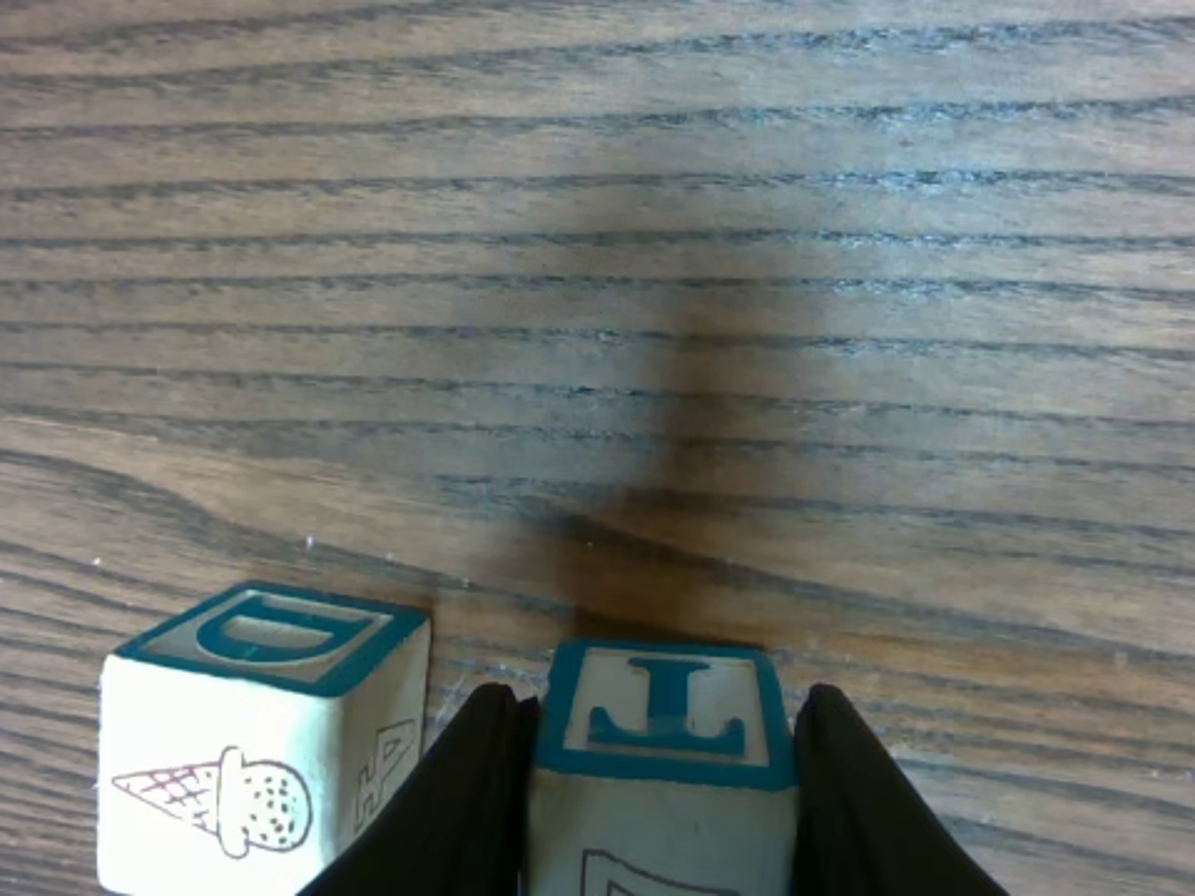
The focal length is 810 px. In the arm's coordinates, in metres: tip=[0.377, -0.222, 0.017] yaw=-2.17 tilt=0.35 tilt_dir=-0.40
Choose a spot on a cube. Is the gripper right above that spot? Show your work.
Cube: pixel (665, 792)
Going straight down, the gripper lands at: (629, 735)
Error right in the image ≈ 0.006 m
Error up in the image ≈ 0.004 m
Image right, in the arm's axes = (cos(yaw), sin(yaw)) = (cos(-2.17), sin(-2.17)) = (-0.564, -0.826)
Image up, in the arm's axes = (-sin(yaw), cos(yaw)) = (0.826, -0.564)
Move = error right × image right + error up × image up = 0.006 × (-0.564, -0.826) + 0.004 × (0.826, -0.564) = (0.000, -0.007) m
Goal = tip + move = (0.377, -0.222) + (0.000, -0.007) = (0.377, -0.229) m
Length of the move = √(0.000² + (-0.007)²) = 0.007 m
Lined up (within 0.02 m)? 0.007 < 0.02, so yes
